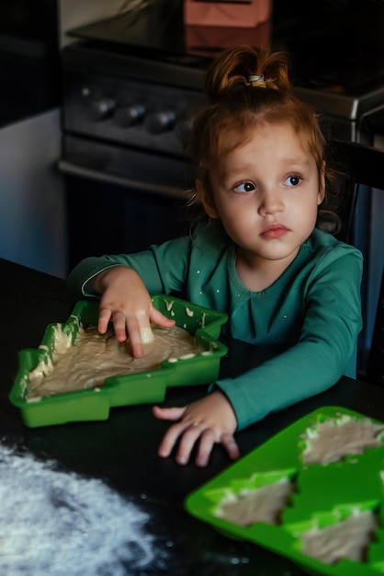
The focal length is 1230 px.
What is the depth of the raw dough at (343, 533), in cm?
86.9
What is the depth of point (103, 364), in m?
1.12
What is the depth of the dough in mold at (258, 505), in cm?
90.4
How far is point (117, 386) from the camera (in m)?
1.05
